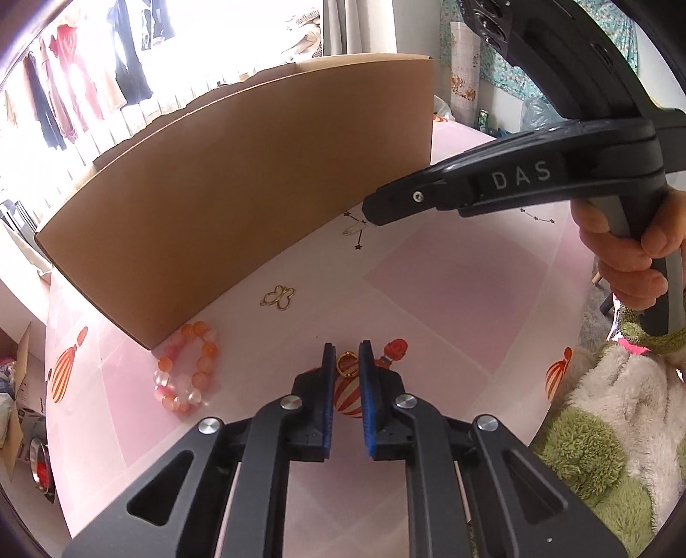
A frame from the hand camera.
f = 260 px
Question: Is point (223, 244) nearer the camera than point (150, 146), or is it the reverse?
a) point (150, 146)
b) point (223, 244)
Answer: a

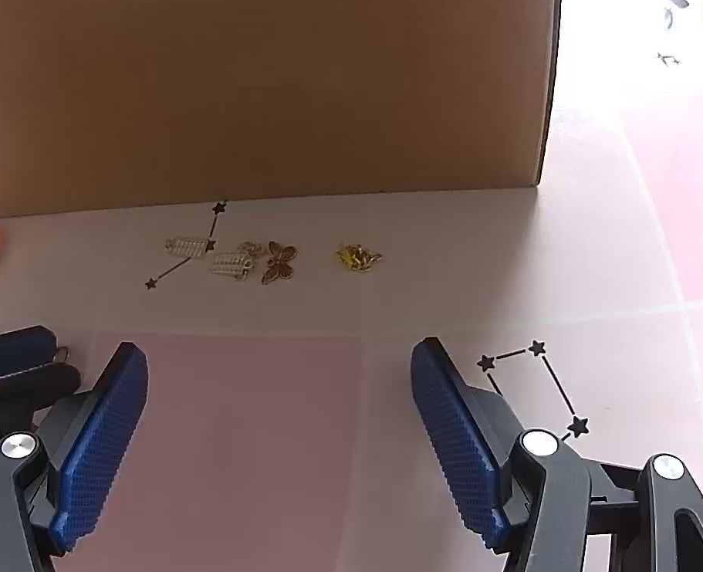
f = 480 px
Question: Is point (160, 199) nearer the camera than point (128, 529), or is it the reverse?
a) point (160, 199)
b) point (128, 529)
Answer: b

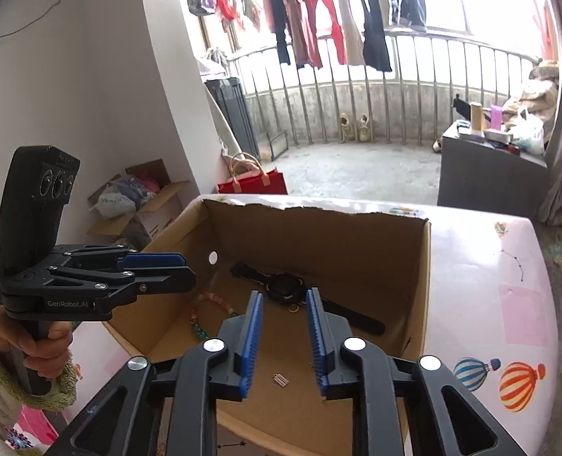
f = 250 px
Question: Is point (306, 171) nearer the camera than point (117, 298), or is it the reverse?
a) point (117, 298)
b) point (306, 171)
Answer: a

